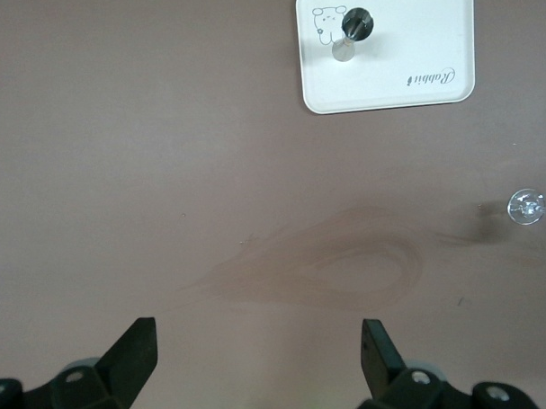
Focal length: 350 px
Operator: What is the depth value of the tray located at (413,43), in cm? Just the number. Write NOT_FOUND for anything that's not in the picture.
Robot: 61.5
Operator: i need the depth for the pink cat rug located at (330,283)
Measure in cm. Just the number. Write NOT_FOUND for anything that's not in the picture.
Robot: NOT_FOUND
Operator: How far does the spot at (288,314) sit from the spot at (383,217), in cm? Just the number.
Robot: 26.4
